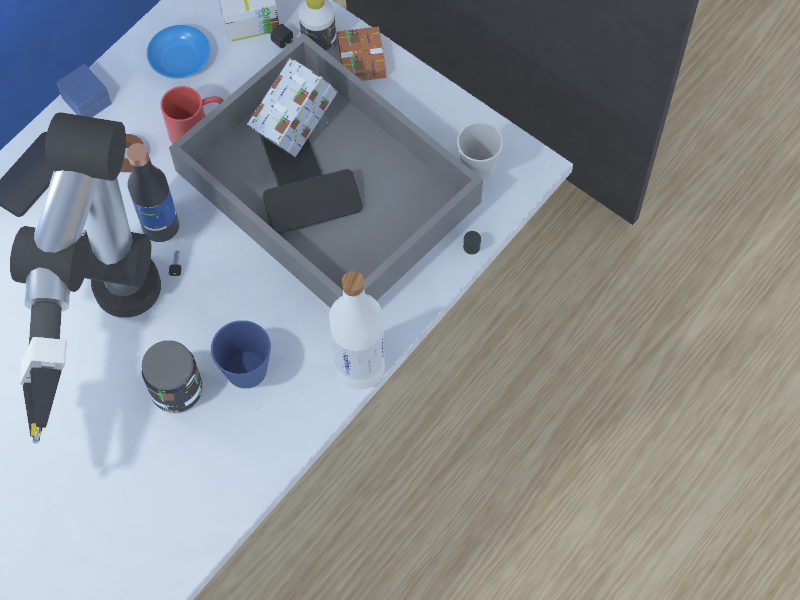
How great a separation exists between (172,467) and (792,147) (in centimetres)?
160.5

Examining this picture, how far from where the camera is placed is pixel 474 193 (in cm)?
243.1

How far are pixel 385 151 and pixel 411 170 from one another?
2.19 inches

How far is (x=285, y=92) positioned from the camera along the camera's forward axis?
243.9 cm

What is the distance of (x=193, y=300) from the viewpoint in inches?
95.14

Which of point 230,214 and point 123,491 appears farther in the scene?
point 230,214

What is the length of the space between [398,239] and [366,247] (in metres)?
0.05

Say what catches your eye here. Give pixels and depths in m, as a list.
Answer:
- bowl (178,51): 2.609 m
- cap (472,242): 2.422 m

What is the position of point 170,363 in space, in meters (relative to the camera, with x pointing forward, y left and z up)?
(2.259, 0.336, -0.093)

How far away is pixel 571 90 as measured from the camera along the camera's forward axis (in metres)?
2.94

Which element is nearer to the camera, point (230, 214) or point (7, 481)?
point (7, 481)

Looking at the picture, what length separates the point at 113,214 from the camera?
2190 millimetres

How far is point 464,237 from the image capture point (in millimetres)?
2426

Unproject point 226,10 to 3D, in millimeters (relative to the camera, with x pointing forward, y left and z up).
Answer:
(2555, 287, 479)

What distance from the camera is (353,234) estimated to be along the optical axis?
8.070 feet

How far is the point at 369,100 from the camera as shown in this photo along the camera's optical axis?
249.9 centimetres

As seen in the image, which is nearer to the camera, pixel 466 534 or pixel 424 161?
pixel 424 161

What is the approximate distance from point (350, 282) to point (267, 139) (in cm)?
51.7
